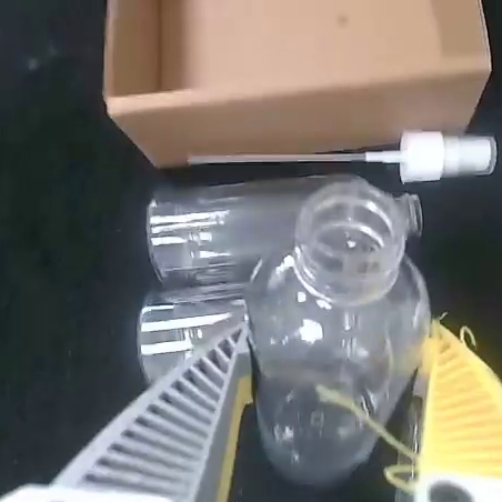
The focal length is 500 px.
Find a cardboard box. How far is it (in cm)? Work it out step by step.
Pixel: (301, 111)
Endpoints: (104, 83), (485, 83)
Span in pixels = 485 - 104 = 381 px
True span ≈ 14.7 cm
Distance = focal length × true span / span in pixels = 500 × 14.7 / 381 = 19.3 cm
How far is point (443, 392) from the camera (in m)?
0.10
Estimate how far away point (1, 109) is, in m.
0.28
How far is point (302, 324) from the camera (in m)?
0.10
